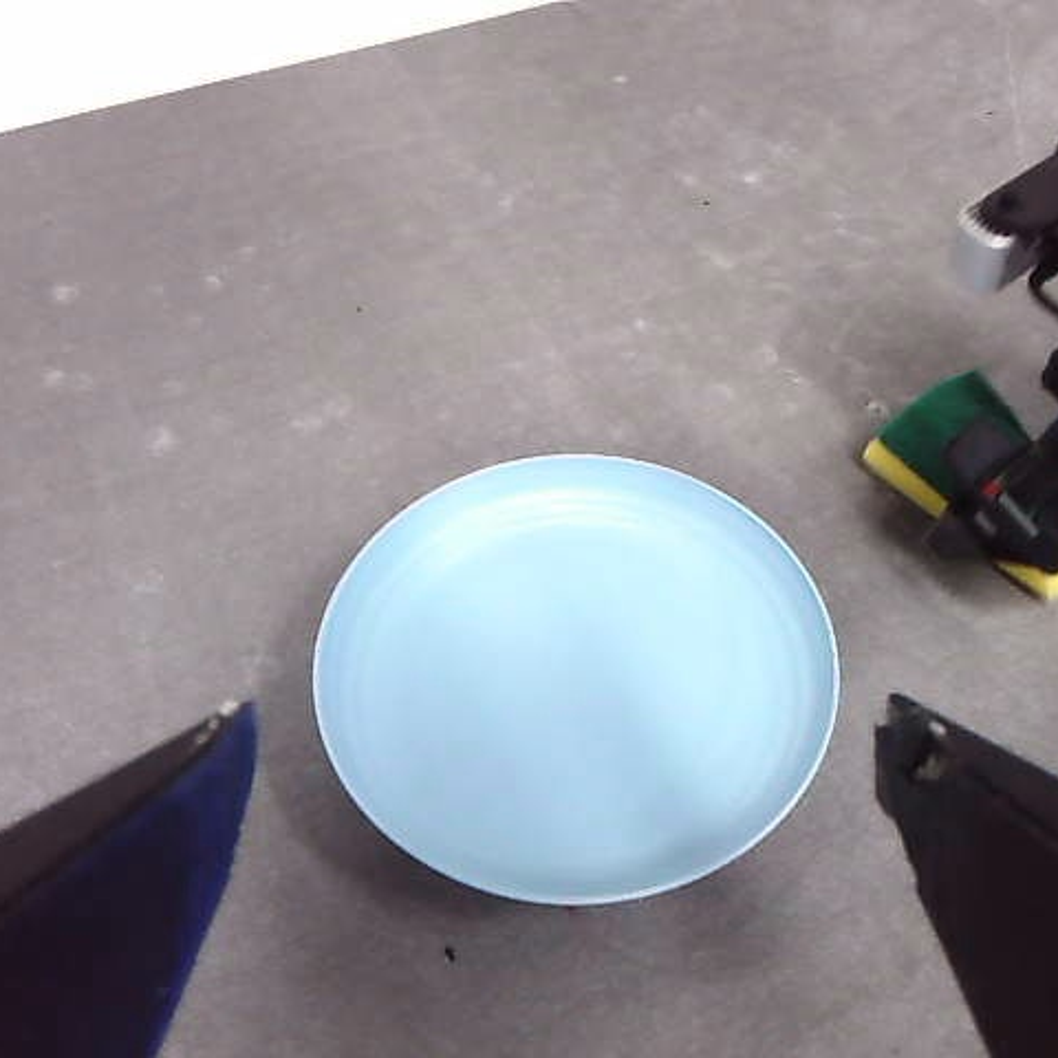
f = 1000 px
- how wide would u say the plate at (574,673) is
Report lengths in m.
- 0.198 m, roughly.
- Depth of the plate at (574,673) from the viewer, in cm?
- Its depth is about 40.1 cm.
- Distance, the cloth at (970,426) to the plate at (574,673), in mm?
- Around 188 mm, point to point.
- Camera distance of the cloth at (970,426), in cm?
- Around 40.4 cm.
